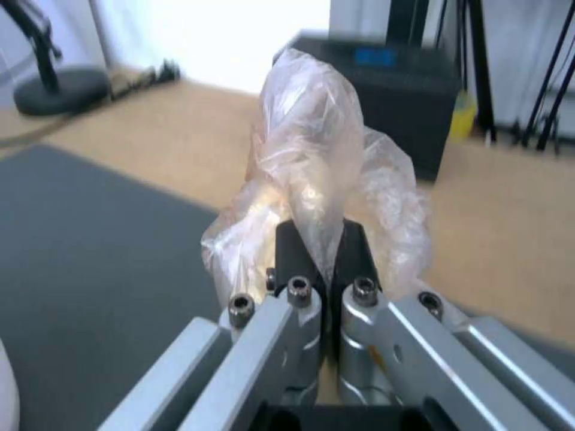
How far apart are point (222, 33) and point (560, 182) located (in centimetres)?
51.6

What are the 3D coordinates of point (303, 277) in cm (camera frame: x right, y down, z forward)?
(0.5, 1.6, 10.1)

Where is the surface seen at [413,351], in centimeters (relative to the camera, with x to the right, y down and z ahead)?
(3.0, 2.5, 7.0)

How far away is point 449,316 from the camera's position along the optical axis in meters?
0.09

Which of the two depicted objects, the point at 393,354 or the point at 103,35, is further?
the point at 103,35

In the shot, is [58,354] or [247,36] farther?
[247,36]

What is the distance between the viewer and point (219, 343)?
0.08 m

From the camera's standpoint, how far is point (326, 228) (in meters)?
0.11

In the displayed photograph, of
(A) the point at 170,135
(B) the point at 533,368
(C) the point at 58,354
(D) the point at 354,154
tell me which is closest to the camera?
(B) the point at 533,368

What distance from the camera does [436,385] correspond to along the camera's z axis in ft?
0.21

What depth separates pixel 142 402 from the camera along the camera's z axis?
2.32 inches

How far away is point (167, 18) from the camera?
56.4 cm

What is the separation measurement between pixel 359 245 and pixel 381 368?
0.04 meters

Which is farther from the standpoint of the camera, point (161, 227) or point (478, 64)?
point (478, 64)

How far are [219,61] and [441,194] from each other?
0.43 metres

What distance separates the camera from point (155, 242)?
10.81 inches

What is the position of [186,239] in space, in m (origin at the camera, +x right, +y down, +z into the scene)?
(-0.097, 0.018, 0.277)

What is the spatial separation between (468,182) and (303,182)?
283 millimetres

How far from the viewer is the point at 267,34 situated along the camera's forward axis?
1.600ft

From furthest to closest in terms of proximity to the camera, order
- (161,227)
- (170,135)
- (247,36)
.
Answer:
1. (247,36)
2. (170,135)
3. (161,227)

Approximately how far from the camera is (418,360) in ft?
0.23

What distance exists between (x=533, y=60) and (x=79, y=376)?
268.8cm

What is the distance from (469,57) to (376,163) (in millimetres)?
2336
